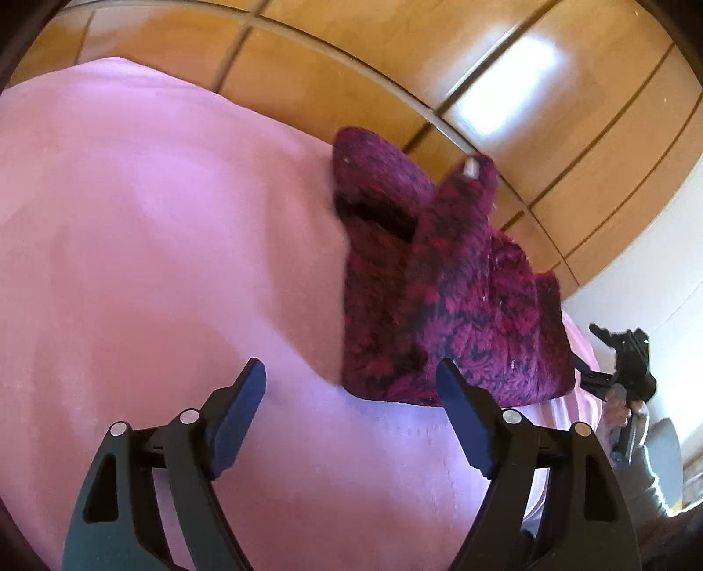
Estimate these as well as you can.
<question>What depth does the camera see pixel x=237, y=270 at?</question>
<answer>approximately 15.9 cm</answer>
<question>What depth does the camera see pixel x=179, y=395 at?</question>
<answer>approximately 10.0 cm</answer>
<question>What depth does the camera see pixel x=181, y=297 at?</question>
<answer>approximately 12.6 cm</answer>
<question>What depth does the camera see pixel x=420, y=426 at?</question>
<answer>approximately 17.0 cm</answer>
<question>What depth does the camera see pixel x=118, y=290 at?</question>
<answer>approximately 10.4 cm</answer>
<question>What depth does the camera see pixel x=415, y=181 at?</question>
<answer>approximately 29.8 cm</answer>
